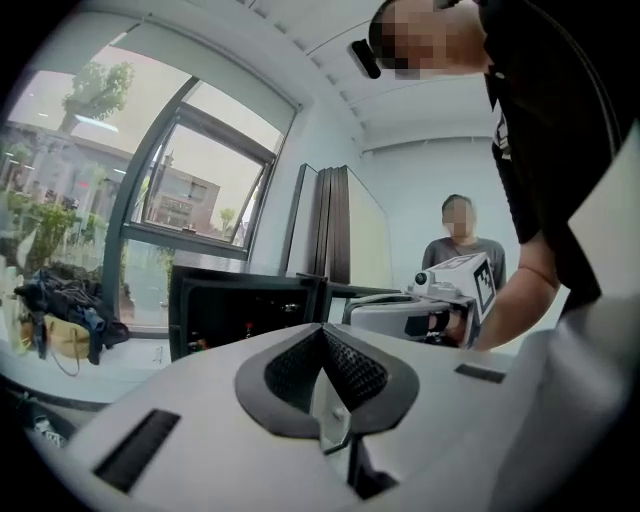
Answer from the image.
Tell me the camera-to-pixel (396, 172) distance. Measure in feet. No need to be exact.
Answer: Estimated at 5 ft.
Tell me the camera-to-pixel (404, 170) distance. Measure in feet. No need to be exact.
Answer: Estimated at 5 ft.
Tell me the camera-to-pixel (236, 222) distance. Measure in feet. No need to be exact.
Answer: Estimated at 4 ft.
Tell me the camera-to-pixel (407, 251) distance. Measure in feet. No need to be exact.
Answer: Estimated at 5 ft.
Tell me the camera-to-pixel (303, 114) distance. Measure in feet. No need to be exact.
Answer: Estimated at 4 ft.
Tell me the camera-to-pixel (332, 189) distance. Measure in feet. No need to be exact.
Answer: Estimated at 3 ft.
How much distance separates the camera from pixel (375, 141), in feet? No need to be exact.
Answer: The camera is 5 ft from pixel (375, 141).
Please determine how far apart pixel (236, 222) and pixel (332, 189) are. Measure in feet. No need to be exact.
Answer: About 3 ft, straight-line.
